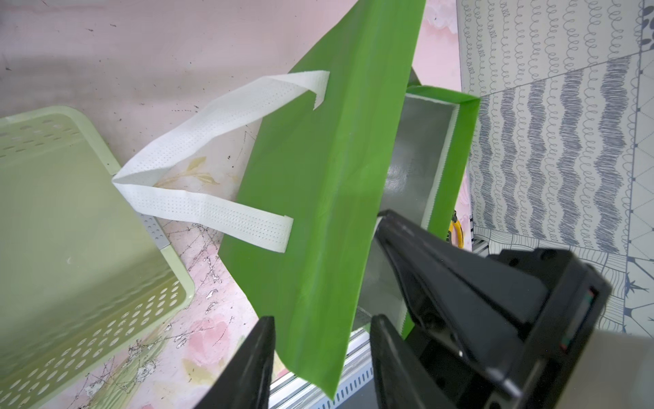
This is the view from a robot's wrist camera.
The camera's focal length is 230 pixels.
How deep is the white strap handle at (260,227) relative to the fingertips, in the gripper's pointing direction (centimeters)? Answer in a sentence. Projected onto the approach axis, the distance from the fingertips to the white strap handle at (260,227) comes to 6.3 centimeters.
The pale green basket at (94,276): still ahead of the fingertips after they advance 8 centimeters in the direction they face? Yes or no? Yes
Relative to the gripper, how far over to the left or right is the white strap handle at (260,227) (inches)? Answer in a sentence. The left/right gap between the gripper fingers and the white strap handle at (260,227) measures 1.6 inches left.
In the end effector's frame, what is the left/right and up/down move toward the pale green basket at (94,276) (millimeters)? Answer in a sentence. To center the pale green basket at (94,276) on the tool axis, the gripper moves 277 millimeters left and 115 millimeters down.
